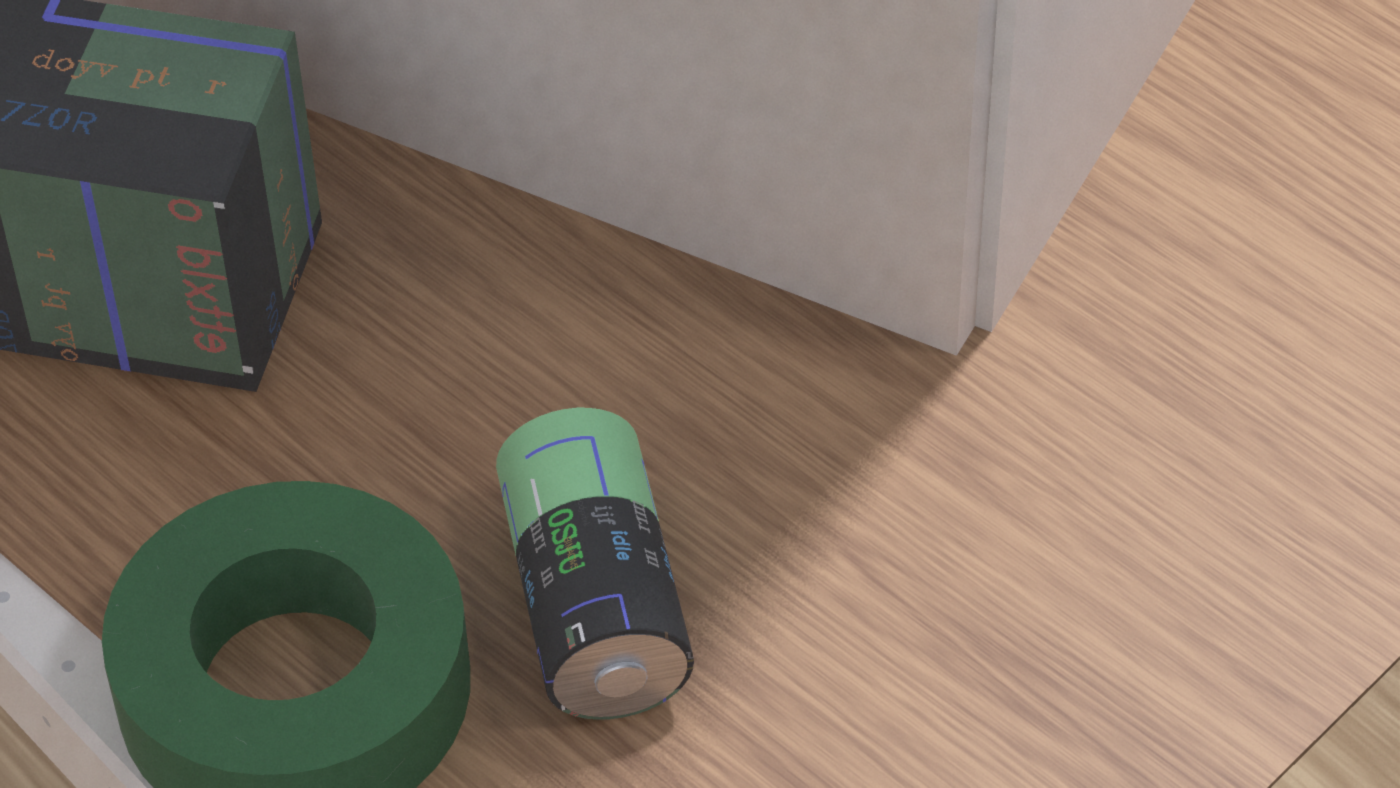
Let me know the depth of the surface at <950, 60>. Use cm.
61.1 centimeters
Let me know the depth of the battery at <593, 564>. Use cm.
60.7 centimeters
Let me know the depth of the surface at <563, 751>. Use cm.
61.4 centimeters
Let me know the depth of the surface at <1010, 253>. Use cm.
66.4 centimeters
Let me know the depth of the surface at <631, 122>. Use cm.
66.6 centimeters
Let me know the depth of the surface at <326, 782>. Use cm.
59.3 centimeters
